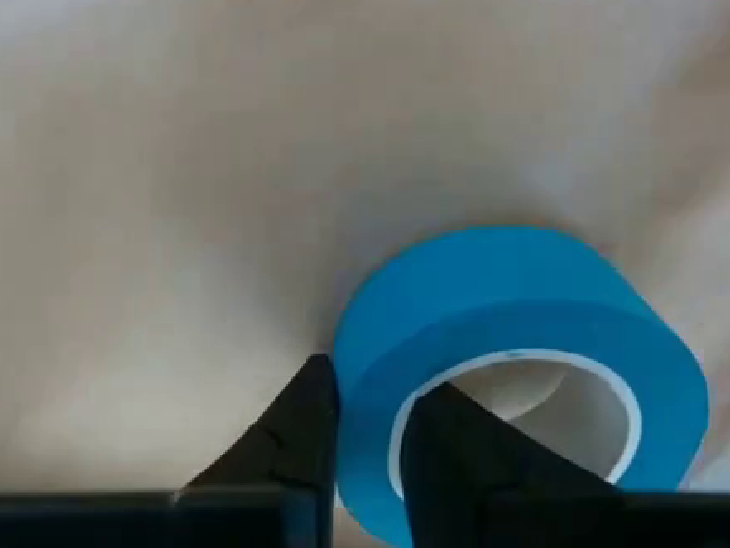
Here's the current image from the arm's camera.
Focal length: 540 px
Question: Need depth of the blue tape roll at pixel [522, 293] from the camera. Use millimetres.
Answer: 79 millimetres.

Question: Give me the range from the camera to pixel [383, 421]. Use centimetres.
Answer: 8.7 centimetres.

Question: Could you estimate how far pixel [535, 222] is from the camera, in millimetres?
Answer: 101 millimetres.

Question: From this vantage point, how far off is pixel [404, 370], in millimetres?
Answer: 82 millimetres.

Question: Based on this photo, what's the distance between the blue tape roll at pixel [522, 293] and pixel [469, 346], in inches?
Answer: 0.4 inches.

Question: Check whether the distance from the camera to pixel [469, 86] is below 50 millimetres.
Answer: No.

